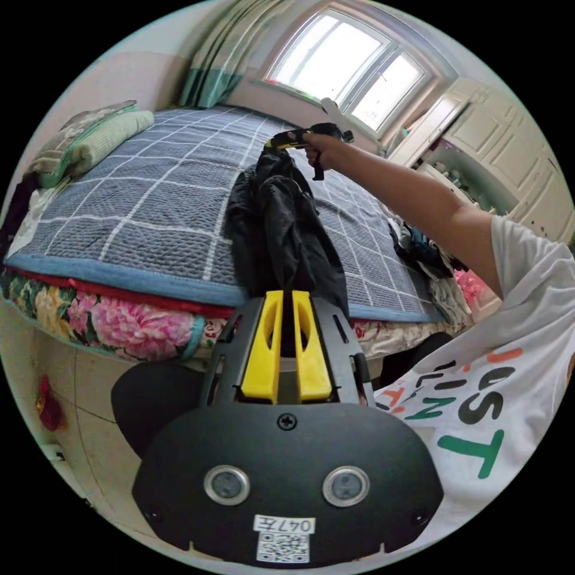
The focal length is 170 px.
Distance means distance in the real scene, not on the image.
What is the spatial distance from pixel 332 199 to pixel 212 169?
0.462 m

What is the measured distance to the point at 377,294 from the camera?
419 mm

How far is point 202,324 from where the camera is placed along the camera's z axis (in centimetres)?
20.5

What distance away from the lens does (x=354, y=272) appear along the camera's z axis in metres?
0.413

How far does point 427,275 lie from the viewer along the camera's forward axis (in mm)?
679

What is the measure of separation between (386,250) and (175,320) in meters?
0.715

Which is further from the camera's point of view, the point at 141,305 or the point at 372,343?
the point at 372,343

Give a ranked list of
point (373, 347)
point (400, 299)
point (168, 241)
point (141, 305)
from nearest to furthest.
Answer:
point (141, 305) → point (168, 241) → point (373, 347) → point (400, 299)

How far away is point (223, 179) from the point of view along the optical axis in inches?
14.03

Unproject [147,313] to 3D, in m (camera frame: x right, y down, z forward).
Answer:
(-0.187, 0.028, 0.171)

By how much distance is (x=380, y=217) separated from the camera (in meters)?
0.788

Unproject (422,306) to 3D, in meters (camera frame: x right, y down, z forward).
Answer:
(0.531, 0.061, 0.552)

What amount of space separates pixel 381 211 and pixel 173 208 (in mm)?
1035

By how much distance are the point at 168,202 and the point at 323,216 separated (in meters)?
0.422

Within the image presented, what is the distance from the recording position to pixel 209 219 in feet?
0.893

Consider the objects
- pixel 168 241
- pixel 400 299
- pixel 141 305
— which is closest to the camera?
pixel 141 305

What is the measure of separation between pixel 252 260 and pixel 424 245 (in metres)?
0.677

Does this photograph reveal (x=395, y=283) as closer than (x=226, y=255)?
No

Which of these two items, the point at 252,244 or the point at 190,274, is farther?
the point at 252,244

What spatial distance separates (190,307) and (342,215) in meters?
0.567

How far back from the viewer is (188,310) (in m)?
0.199

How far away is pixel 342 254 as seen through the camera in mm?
428

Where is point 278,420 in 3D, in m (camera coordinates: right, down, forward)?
(-0.004, 0.044, 0.048)
